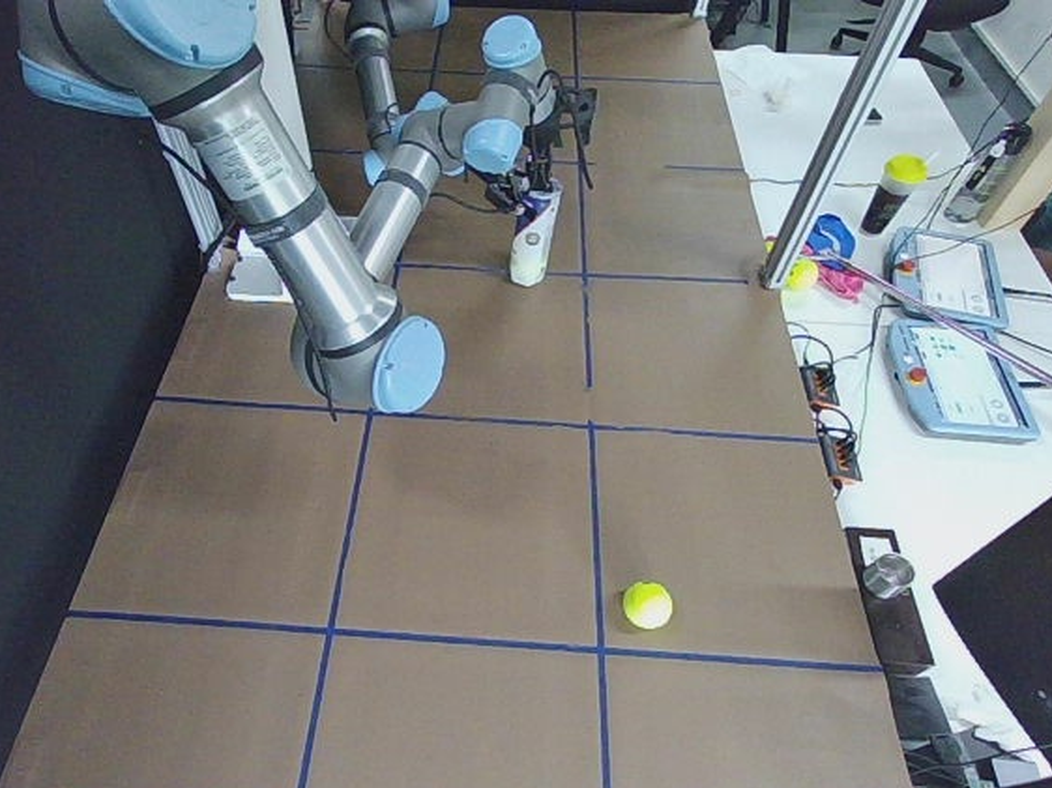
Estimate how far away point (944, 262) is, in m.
1.766
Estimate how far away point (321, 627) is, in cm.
102.8
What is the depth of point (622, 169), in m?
1.691
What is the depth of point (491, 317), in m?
1.395
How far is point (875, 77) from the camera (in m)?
1.070
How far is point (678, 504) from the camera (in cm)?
114.6
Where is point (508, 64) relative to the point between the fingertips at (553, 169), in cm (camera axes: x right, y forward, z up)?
-10.0, -29.8, 2.6
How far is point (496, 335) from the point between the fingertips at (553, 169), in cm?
32.1
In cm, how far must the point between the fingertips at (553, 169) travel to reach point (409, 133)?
32.2
